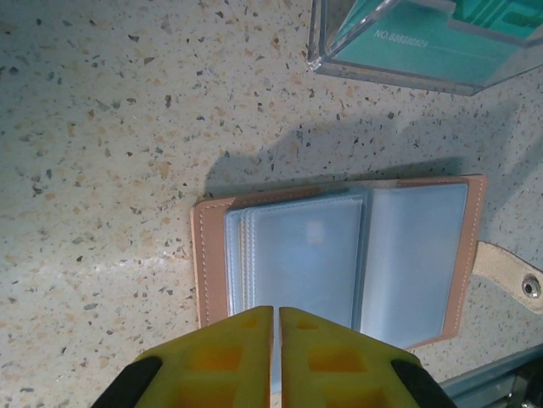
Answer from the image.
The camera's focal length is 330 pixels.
What's the depth to the point at (170, 323)? -> The depth is 14.0 centimeters.
I wonder if the point at (400, 371) is further away from the camera than the point at (513, 167). -> no
Find the distance between the point at (51, 48) and the camera. -> 9.9 centimeters or so.
How far into the scene is the point at (196, 266), counting from the camera? -> It's 13.2 centimeters away.
How far does the camera sit from the point at (151, 163)? -> 12.0 centimeters, roughly.
How far into the scene is the point at (97, 202), counting from the camera? -> Looks like 11.6 centimeters.
What's the spatial distance between the point at (151, 163) and the point at (513, 167)? -> 22.2 centimeters
